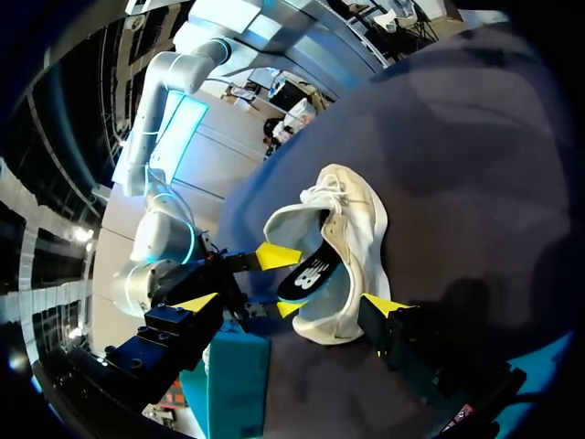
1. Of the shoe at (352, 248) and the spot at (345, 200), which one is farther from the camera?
the spot at (345, 200)
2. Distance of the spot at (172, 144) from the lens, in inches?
around 58.5 in
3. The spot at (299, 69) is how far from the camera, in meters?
around 0.663 m
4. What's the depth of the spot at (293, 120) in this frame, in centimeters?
around 216.8 cm
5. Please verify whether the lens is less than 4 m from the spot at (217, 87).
yep
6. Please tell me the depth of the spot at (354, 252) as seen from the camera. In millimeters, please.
around 200 mm
